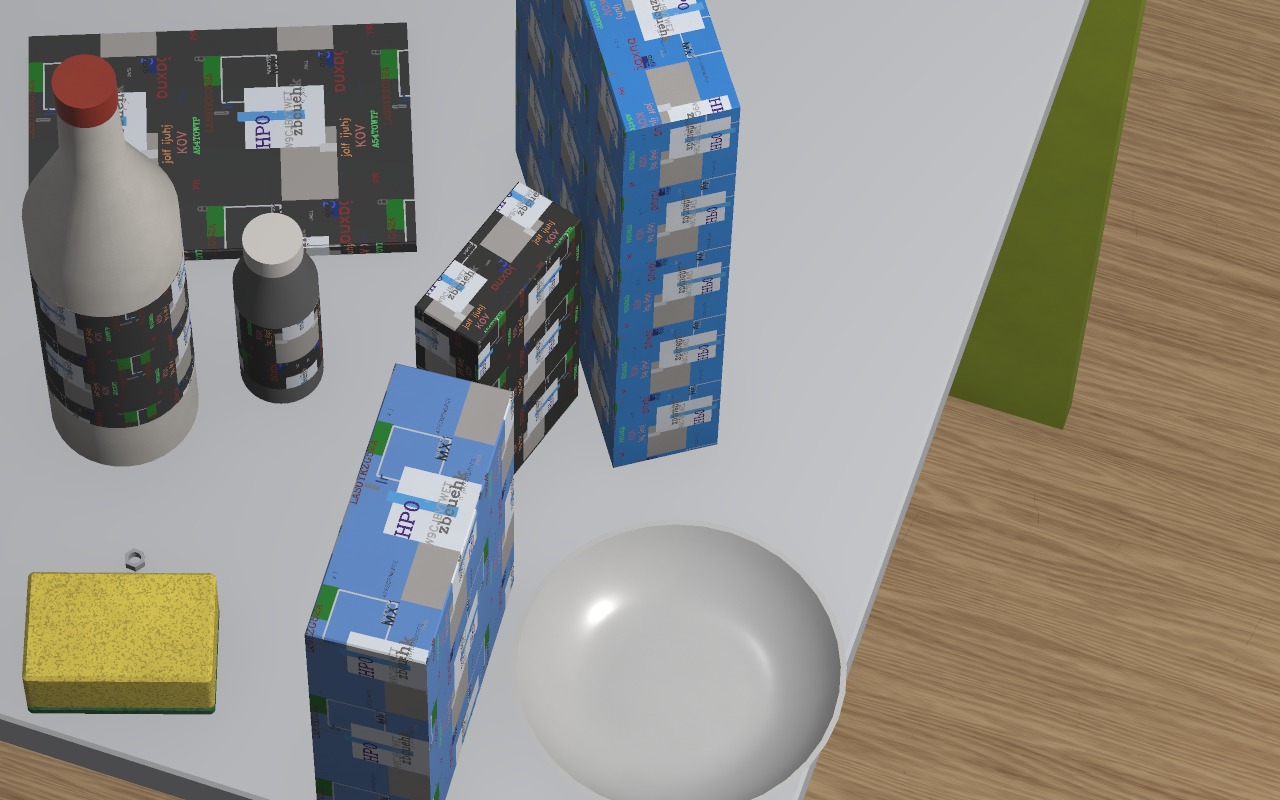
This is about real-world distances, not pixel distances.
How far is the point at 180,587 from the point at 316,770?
0.13m

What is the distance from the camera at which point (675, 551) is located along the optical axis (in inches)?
105.10

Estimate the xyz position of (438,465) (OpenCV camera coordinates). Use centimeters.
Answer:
(-9.5, 3.1, 249.0)

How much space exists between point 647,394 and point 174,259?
9.91 inches

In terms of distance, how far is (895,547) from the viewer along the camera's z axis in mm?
3528

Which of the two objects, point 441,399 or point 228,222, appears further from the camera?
point 228,222

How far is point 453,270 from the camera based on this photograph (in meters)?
2.57

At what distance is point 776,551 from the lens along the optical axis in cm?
265.8

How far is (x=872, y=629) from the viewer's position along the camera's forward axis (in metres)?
3.50

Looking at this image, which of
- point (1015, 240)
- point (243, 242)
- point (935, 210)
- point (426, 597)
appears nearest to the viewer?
point (426, 597)

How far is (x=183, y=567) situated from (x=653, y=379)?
25.8 cm

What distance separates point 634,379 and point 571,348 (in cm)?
5.5

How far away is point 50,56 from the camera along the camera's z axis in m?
2.82

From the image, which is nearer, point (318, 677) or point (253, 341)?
point (318, 677)

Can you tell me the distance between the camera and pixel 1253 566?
3.53m

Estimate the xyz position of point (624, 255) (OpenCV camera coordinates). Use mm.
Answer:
(-7, -69, 2533)

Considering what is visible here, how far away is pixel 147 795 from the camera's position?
11.241 ft
